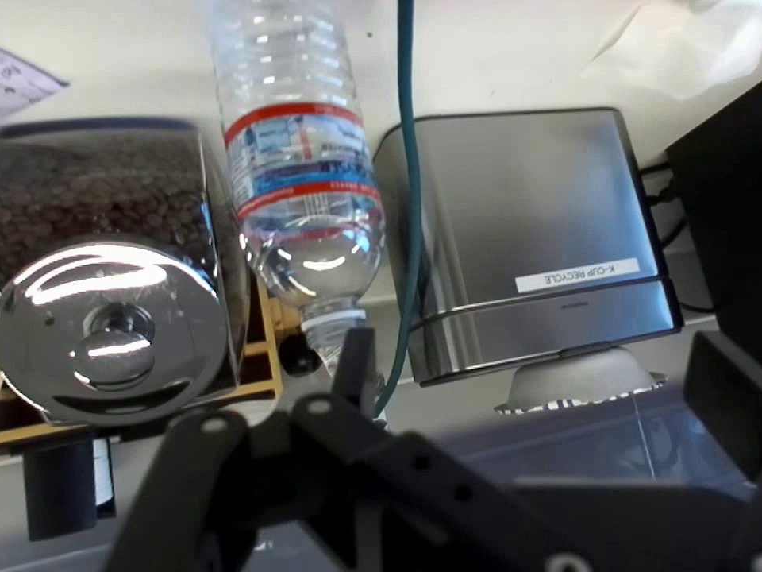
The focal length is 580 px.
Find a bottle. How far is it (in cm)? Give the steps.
Position in the image: (301, 168)
Opposite edges: (232, 194), (372, 171)
Size in the image = sqrt((372 - 232)^2 + (194 - 171)^2) = 142 px
True size ≈ 6.0 cm
Distance = focal length * true size / size in the image = 580 * 6.0 / 142 = 24.5 cm
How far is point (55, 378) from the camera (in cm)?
34.7
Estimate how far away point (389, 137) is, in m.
0.48
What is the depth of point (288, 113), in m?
0.24
